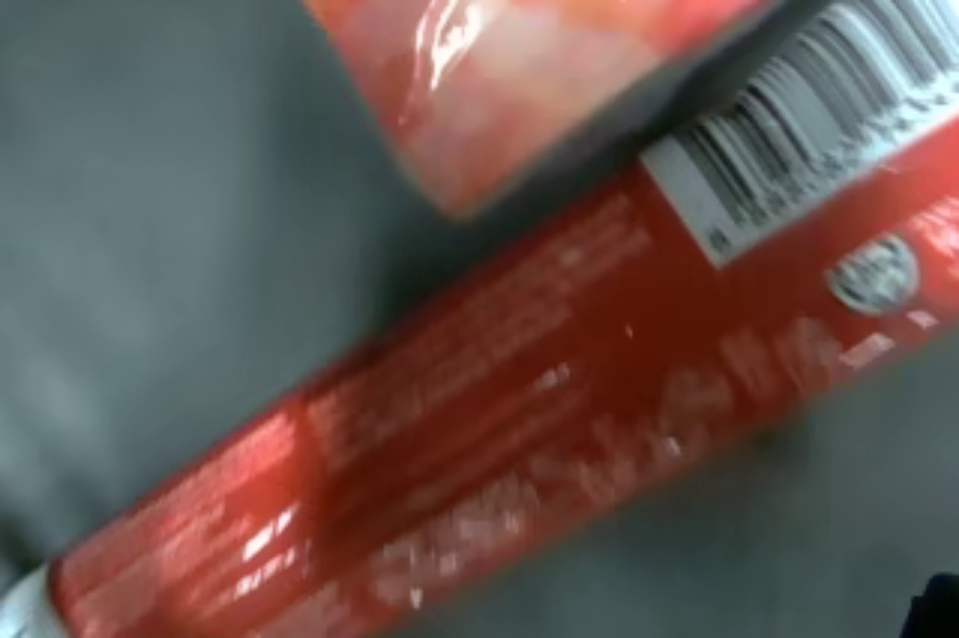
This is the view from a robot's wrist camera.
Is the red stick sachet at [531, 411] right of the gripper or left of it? Right.
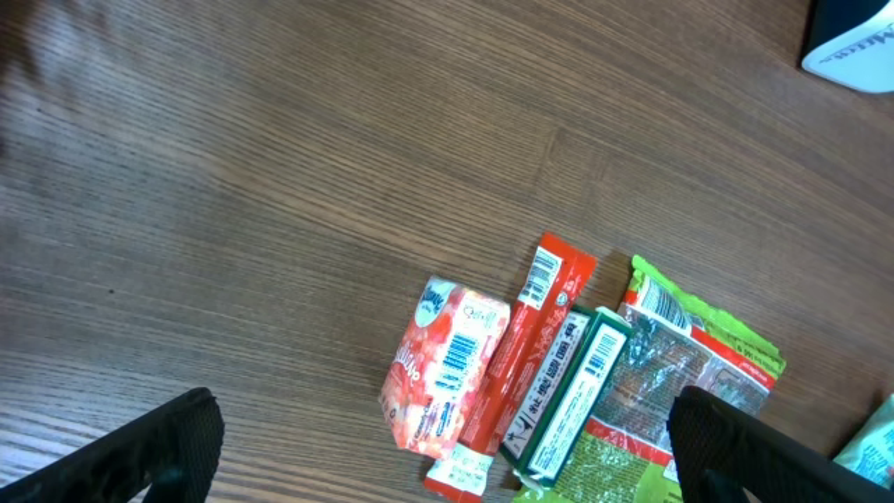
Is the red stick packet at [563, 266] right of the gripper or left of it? Right.
